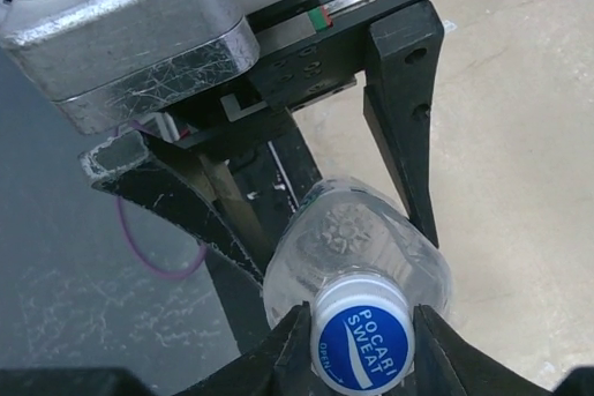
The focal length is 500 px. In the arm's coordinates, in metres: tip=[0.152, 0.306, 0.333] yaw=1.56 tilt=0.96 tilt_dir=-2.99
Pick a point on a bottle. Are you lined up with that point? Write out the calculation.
Bottle: pixel (340, 230)
Where the gripper would land if it went straight down: (364, 316)
Gap right in the image ≈ -0.014 m
Gap up in the image ≈ 0.029 m
Image right, in the arm's axes = (cos(yaw), sin(yaw)) = (cos(1.56), sin(1.56)) = (0.011, 1.000)
Image up, in the arm's axes = (-sin(yaw), cos(yaw)) = (-1.000, 0.011)
Move = gap right × image right + gap up × image up = -0.014 × (0.011, 1.000) + 0.029 × (-1.000, 0.011) = (-0.029, -0.014) m
New position = tip + move = (0.152, 0.306) + (-0.029, -0.014) = (0.123, 0.292) m
Distance to move = √((-0.029)² + (-0.014)²) = 0.032 m
Lined up (within 0.02 m)? 0.032 ≥ 0.02, so no
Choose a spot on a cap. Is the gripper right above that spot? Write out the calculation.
Cap: pixel (361, 349)
Where the gripper would land if it went straight down: (364, 316)
Gap right in the image ≈ 0.001 m
Gap up in the image ≈ -0.009 m
Image right, in the arm's axes = (cos(yaw), sin(yaw)) = (cos(1.56), sin(1.56)) = (0.011, 1.000)
Image up, in the arm's axes = (-sin(yaw), cos(yaw)) = (-1.000, 0.011)
Move = gap right × image right + gap up × image up = 0.001 × (0.011, 1.000) + (-0.009) × (-1.000, 0.011) = (0.009, 0.001) m
New position = tip + move = (0.152, 0.306) + (0.009, 0.001) = (0.161, 0.307) m
Distance to move = √(0.009² + 0.001²) = 0.009 m
Lined up (within 0.02 m)? 0.009 < 0.02, so yes
